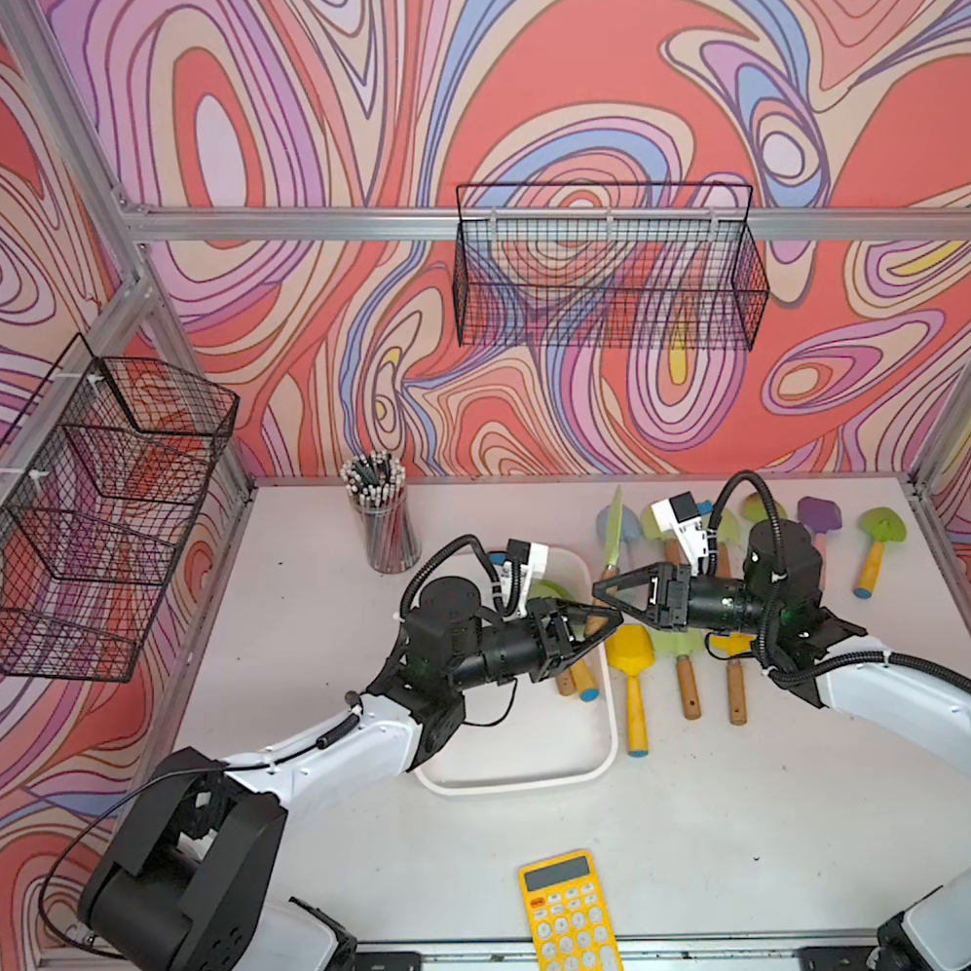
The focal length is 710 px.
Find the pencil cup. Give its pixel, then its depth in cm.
(375, 479), 97.2 cm
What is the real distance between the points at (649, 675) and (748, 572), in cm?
32.9
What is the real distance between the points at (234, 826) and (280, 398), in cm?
83.9
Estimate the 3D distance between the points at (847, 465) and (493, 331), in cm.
66.4
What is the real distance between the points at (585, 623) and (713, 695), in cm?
30.0
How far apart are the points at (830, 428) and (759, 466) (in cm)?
13.2
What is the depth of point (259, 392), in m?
1.12
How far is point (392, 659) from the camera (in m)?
0.68
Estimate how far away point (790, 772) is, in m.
0.91
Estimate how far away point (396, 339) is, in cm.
106.1
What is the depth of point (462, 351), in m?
1.08
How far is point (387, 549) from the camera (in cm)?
106.3
